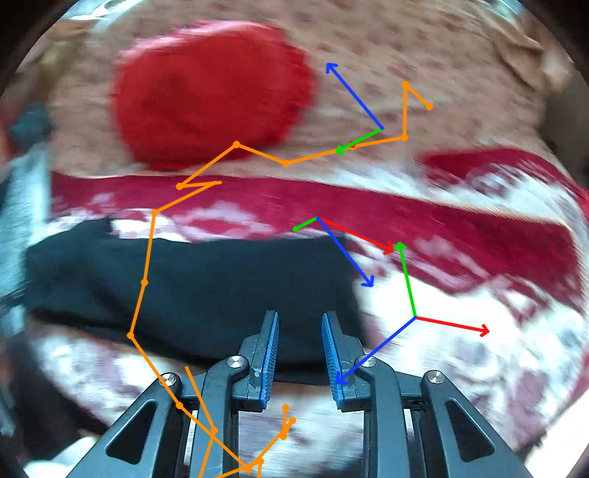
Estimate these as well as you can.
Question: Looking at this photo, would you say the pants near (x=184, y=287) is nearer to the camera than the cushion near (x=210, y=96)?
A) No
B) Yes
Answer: B

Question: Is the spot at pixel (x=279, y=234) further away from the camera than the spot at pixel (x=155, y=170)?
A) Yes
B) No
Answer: B

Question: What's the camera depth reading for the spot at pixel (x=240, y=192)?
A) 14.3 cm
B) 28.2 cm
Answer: B

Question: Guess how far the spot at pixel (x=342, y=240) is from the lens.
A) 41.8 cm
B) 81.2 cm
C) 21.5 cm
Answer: C

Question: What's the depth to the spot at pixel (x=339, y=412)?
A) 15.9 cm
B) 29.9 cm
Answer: A

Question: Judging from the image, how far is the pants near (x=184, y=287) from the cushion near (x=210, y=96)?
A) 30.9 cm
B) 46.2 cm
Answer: A

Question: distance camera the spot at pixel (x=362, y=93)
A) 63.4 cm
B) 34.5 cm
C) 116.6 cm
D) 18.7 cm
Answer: B

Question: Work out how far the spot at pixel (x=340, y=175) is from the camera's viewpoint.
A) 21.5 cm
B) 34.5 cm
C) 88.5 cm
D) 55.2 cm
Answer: B

